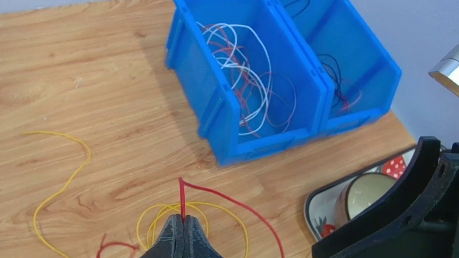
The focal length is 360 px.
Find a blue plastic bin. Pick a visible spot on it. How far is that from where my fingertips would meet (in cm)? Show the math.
Where the fingertips would meet: at (183, 227), depth ≈ 14.9 cm
Blue plastic bin: at (242, 6), depth ≈ 54.5 cm
Ahead = object depth - fingertip depth = 54.5 - 14.9 = 39.6 cm
Right of the fingertips ≈ 8.9 cm
Down from the fingertips ≈ -29.1 cm
Total distance = √(ahead² + right² + down²) = √(39.6² + 8.9² + (-29.1)²) = 49.9 cm
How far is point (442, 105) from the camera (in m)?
0.65
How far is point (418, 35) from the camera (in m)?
0.65
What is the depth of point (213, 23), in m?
0.55
